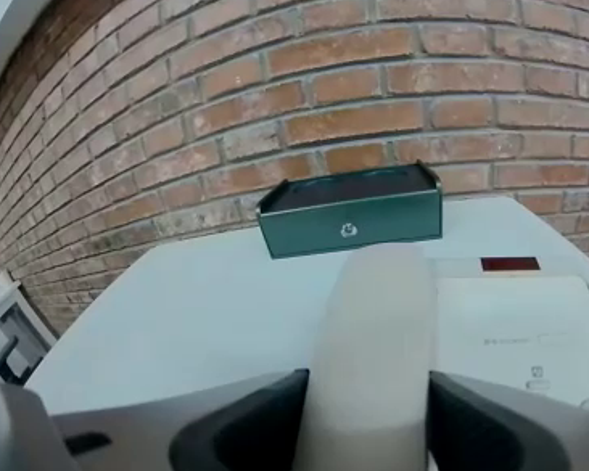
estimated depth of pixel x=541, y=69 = 23 cm
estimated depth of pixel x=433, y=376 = 8 cm
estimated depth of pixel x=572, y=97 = 22 cm
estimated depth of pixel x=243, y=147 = 45 cm
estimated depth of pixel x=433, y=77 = 31 cm
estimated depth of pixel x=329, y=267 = 31 cm
